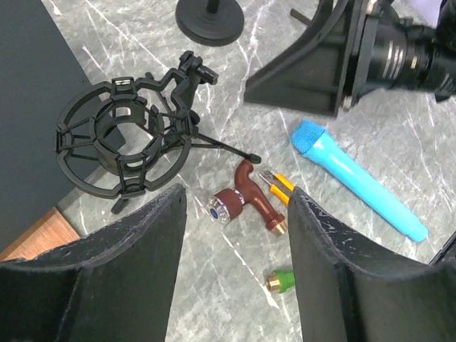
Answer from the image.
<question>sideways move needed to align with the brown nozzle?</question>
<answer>left 0.9 inches</answer>
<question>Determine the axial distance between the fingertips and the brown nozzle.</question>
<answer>5.3 inches</answer>
